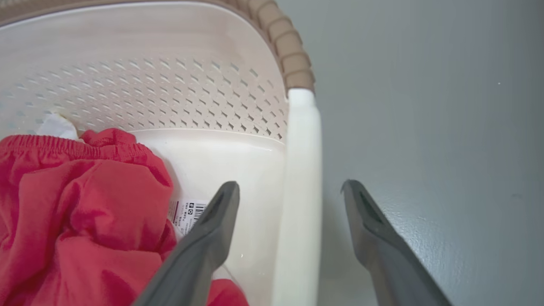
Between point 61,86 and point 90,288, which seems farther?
point 61,86

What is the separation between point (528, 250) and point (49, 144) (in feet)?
1.12

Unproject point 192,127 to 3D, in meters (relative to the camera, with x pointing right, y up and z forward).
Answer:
(-0.069, 0.022, 0.233)

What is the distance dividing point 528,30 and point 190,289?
0.30 m

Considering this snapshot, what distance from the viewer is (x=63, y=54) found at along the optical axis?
0.17 metres

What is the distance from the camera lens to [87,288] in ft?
0.46

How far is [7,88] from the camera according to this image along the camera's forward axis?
0.633 feet

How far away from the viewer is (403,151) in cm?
20.3

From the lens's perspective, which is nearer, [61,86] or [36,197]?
[36,197]

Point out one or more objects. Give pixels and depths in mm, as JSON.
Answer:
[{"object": "barcode sticker", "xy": [188, 213], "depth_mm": 226}]

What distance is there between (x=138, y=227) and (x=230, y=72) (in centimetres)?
12.7

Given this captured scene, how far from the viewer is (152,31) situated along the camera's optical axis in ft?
0.48

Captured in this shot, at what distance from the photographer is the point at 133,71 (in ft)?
0.59

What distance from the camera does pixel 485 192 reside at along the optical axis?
0.585 ft

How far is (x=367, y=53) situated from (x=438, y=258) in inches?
6.92

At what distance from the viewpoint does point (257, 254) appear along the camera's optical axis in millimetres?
203

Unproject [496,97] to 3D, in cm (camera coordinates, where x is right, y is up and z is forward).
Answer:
(17.2, 4.2, 19.4)

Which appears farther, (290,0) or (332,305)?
(290,0)
